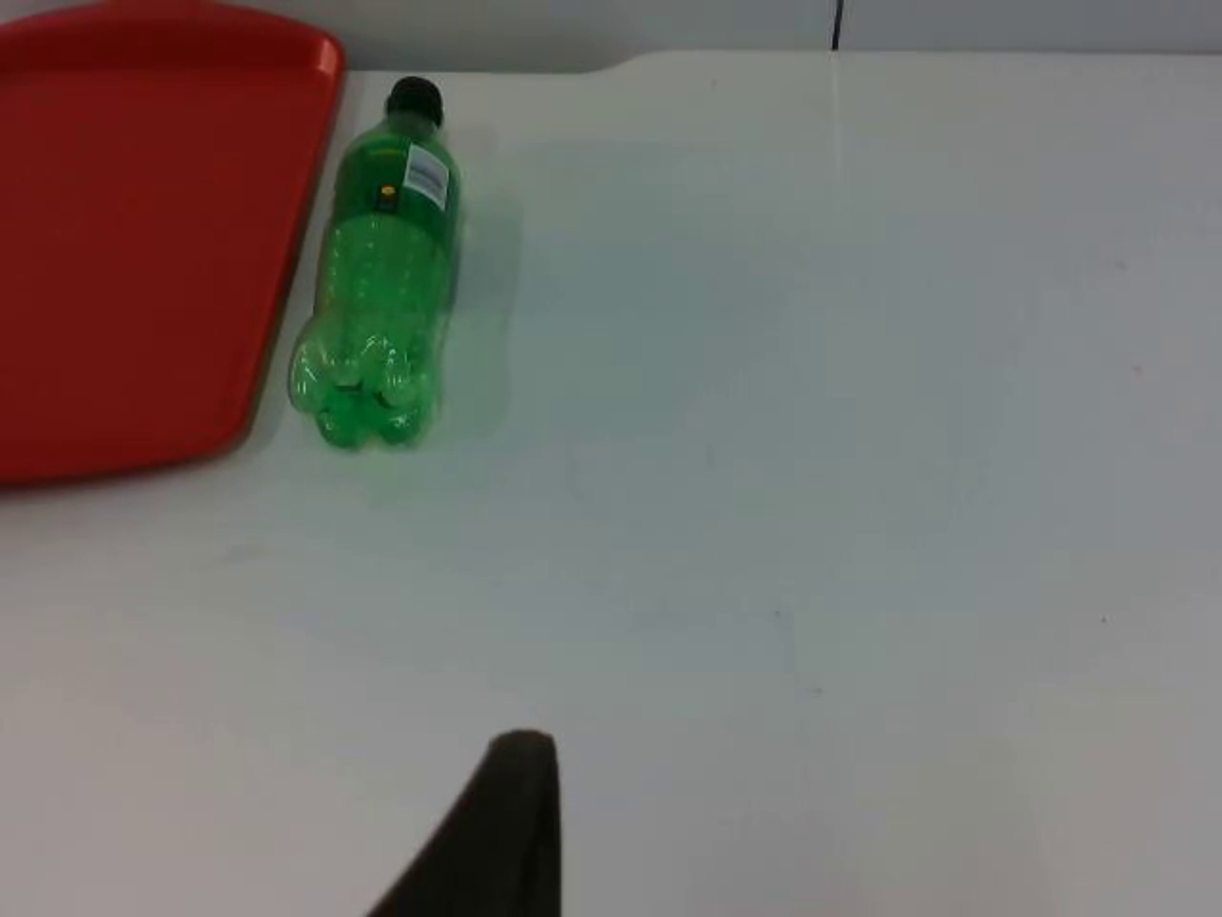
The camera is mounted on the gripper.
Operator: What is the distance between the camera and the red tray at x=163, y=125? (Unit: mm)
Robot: 679 mm
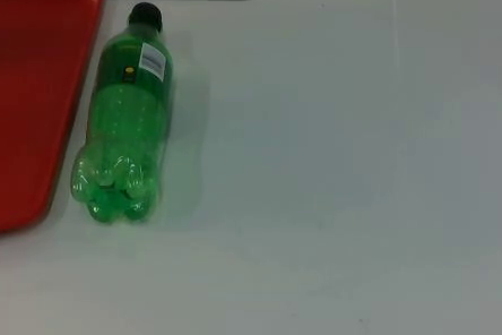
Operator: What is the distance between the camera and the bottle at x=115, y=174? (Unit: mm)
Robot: 487 mm
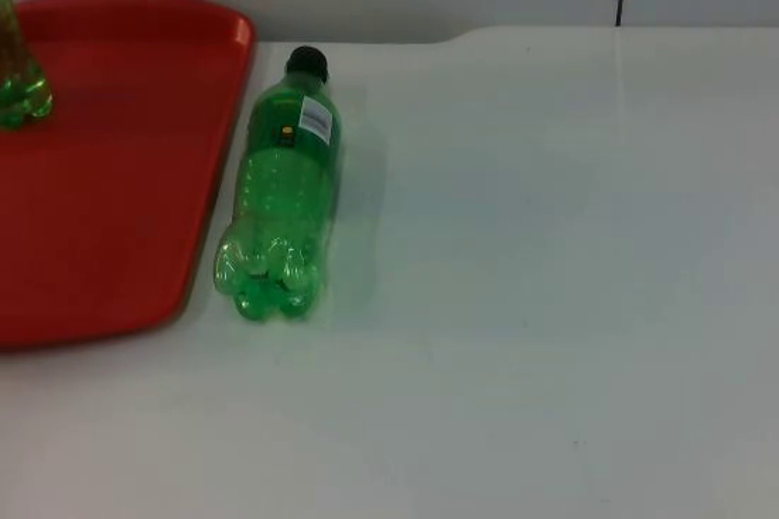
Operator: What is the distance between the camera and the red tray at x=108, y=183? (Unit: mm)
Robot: 599 mm
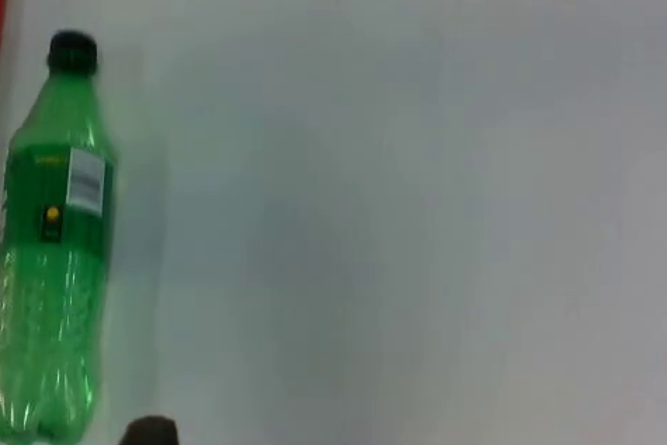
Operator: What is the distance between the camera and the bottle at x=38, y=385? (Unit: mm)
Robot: 434 mm
